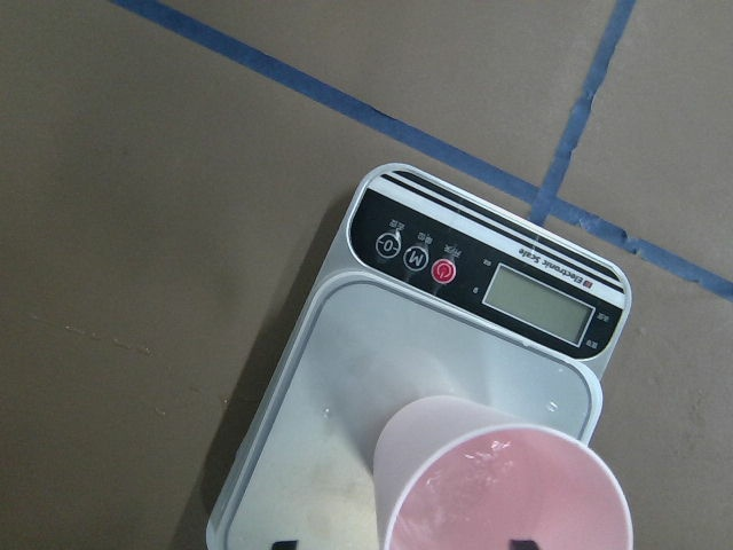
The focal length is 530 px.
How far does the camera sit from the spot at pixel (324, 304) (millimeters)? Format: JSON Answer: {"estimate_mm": 245}
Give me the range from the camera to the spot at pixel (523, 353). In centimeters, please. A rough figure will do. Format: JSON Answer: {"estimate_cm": 26}
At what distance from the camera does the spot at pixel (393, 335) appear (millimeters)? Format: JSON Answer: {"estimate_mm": 251}
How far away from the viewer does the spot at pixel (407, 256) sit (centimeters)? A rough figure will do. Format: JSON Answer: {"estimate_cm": 26}
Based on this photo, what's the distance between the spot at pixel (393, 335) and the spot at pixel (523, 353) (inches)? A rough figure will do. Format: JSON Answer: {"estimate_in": 3}
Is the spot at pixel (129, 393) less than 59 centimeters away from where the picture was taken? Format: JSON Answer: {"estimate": true}
